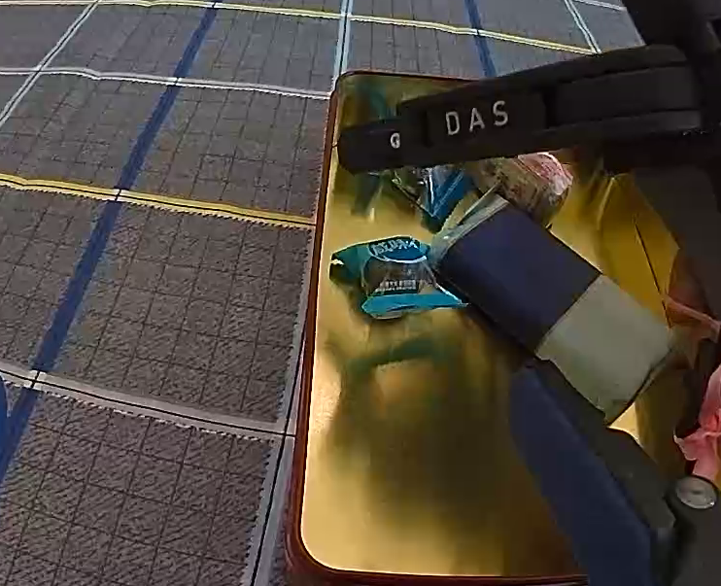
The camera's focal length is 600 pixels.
Q1. how much further back is the surface at column 211, row 7 compared to the surface at column 274, row 373
In m, please. No need to be exact. Return JSON.
A1. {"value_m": 0.18}

Q2. how much further back is the surface at column 457, row 170 compared to the surface at column 600, row 326
In m, please. No need to be exact. Return JSON.
A2. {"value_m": 0.06}

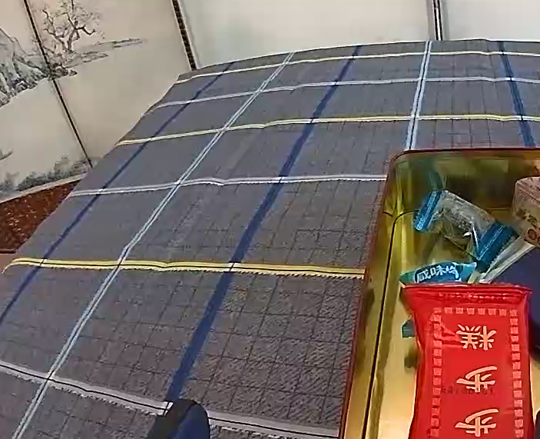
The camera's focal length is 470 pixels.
Q3. how much further back is the surface at column 501, row 31 compared to the surface at column 464, row 98
In m, please. No need to be exact. Return JSON.
A3. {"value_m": 0.27}

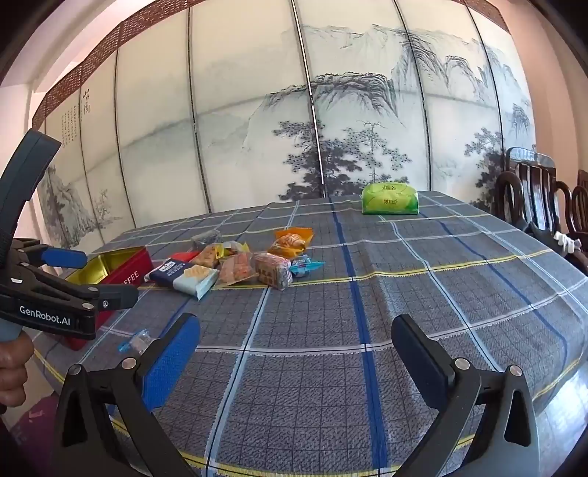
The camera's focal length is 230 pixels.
Q4. how much further back is the surface at column 386, row 153 compared to the surface at column 348, row 416
In m, please. No need to be exact. Return JSON.
A4. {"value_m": 0.69}

